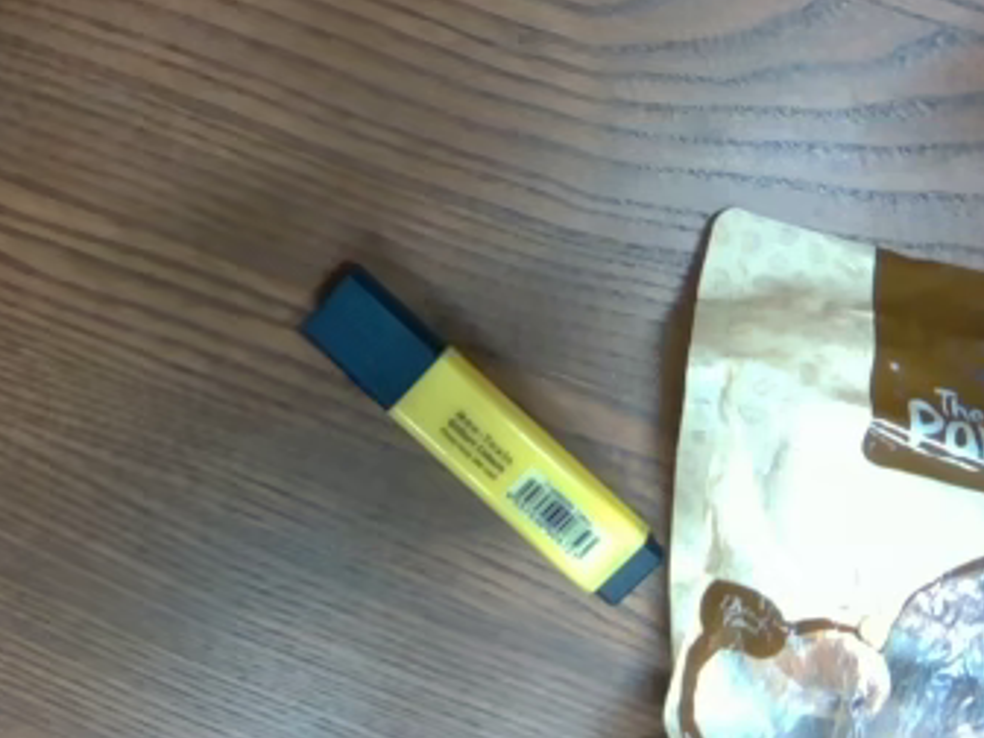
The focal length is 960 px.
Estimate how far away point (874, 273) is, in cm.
24.9
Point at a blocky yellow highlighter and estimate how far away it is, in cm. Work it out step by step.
Location: (382, 347)
Opposite edges: (326, 294), (639, 580)
Span in the image = √((639 − 326)² + (580 − 294)²) = 424 px
Real span ≈ 11.4 cm
Distance from the camera = focal length × real span / span in the image = 960 × 11.4 / 424 = 25.8 cm
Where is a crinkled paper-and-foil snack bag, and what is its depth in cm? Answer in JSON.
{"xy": [982, 440], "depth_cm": 22.5}
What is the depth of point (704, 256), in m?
0.257
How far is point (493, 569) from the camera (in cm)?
27.5
